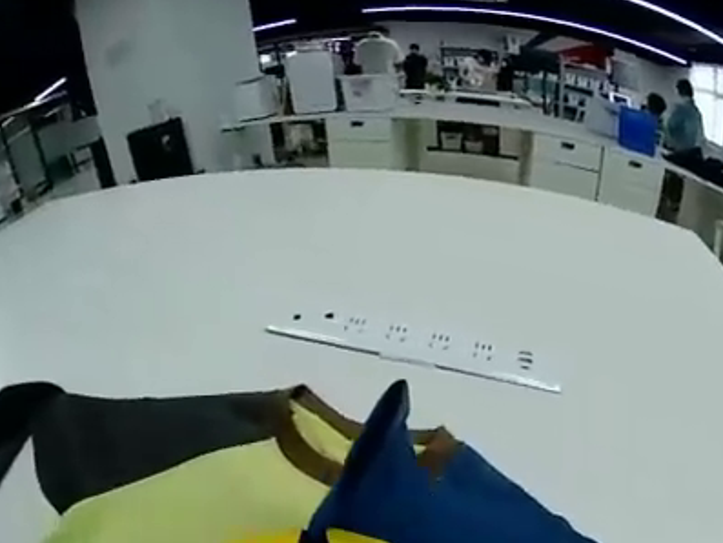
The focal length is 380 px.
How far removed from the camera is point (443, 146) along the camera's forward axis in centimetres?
433.5

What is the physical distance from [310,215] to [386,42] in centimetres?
376.7

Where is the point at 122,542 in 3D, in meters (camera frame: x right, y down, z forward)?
(-0.157, 0.175, 0.170)

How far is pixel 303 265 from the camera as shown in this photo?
498 mm

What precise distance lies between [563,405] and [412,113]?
78.85 inches

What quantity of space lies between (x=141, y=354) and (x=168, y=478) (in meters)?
0.175

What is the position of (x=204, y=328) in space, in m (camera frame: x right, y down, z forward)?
(-0.169, 0.059, 0.388)

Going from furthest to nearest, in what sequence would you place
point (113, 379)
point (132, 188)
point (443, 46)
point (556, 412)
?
point (443, 46) > point (132, 188) > point (113, 379) > point (556, 412)

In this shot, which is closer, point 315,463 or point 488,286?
point 315,463

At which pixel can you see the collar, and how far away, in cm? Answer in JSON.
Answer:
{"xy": [314, 430], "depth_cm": 25.7}

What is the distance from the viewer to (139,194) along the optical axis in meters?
1.004

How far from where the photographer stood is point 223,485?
0.713 ft

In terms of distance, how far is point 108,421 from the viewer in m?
0.259

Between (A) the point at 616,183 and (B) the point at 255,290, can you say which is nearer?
(B) the point at 255,290

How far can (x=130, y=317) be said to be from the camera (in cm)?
41.7

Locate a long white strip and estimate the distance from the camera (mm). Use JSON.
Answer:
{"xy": [414, 339], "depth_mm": 360}

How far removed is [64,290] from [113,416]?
0.384 metres

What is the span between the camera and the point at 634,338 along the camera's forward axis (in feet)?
1.162

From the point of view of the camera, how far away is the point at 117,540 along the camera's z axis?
0.171 meters
